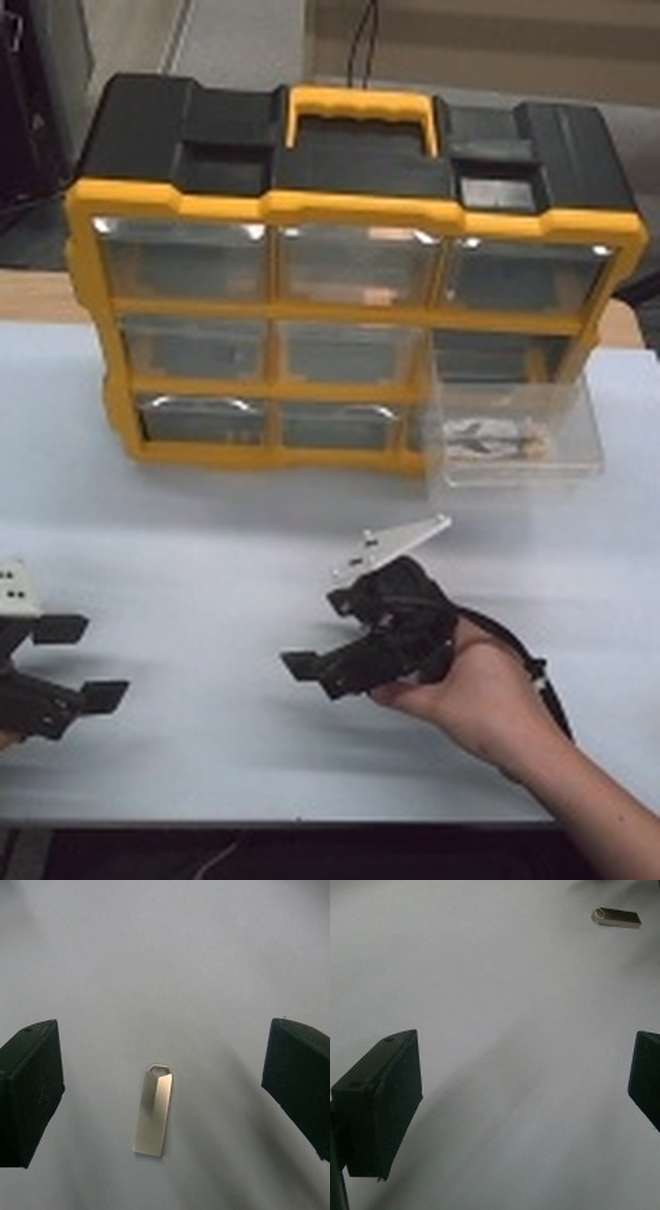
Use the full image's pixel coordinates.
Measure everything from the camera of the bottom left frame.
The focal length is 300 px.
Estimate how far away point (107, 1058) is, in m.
0.14
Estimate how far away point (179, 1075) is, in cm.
13.3
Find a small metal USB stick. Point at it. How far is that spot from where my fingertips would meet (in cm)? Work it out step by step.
Where the fingertips would meet: at (166, 1062), depth ≈ 11.2 cm
Small metal USB stick: at (155, 1110), depth ≈ 12.8 cm
Forward = object depth − fingertip depth = 12.8 − 11.2 = 1.6 cm
Right of the fingertips ≈ -0.4 cm
Down from the fingertips ≈ 2.2 cm
Straight-line distance = √(forward² + right² + down²) = √(1.6² + (-0.4)² + 2.2²) = 2.7 cm
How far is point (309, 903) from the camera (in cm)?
14.9
